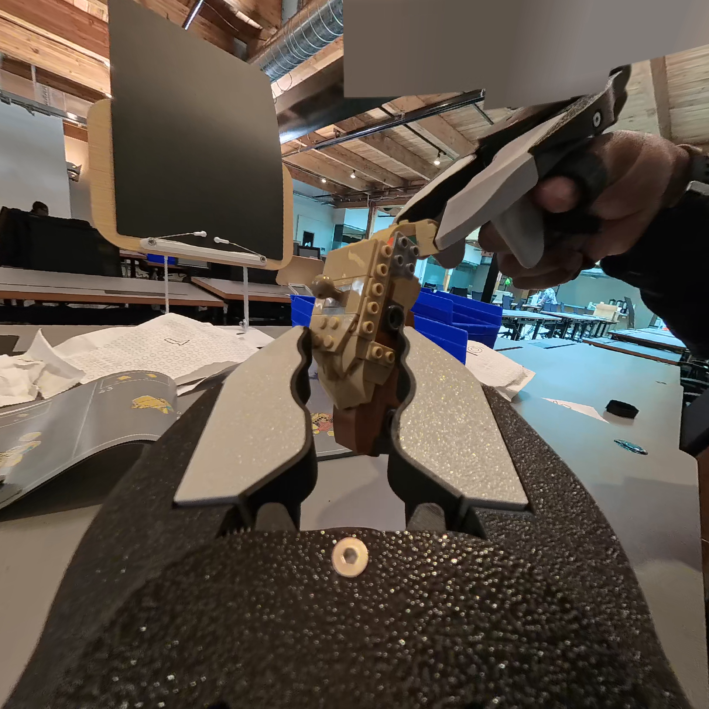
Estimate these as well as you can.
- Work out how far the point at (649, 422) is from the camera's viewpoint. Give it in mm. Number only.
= 746
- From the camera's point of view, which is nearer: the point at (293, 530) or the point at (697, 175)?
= point at (293, 530)
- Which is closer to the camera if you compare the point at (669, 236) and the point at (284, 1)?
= point at (669, 236)
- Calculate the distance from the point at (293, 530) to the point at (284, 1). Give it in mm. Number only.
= 4359
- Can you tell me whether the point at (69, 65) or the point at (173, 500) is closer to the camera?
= point at (173, 500)
